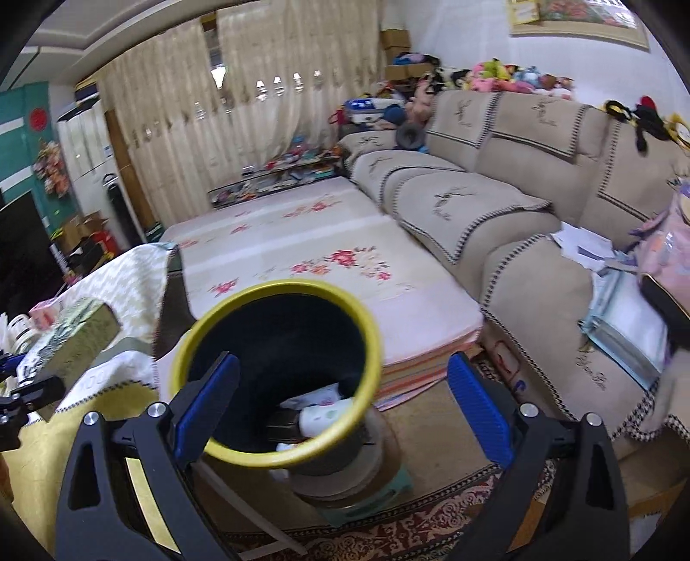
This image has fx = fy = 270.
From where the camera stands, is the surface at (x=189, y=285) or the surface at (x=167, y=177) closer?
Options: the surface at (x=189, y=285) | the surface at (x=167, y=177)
the surface at (x=189, y=285)
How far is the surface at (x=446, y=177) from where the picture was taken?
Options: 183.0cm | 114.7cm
114.7cm
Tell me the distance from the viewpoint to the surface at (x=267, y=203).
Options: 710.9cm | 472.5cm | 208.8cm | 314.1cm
208.8cm
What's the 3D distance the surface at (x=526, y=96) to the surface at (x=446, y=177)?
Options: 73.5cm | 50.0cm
73.5cm
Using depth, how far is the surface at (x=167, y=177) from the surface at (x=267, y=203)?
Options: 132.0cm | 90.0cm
132.0cm
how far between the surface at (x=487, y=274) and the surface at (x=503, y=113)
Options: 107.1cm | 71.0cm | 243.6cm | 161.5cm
107.1cm
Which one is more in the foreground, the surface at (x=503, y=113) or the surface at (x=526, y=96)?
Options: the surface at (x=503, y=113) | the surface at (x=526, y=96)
the surface at (x=526, y=96)
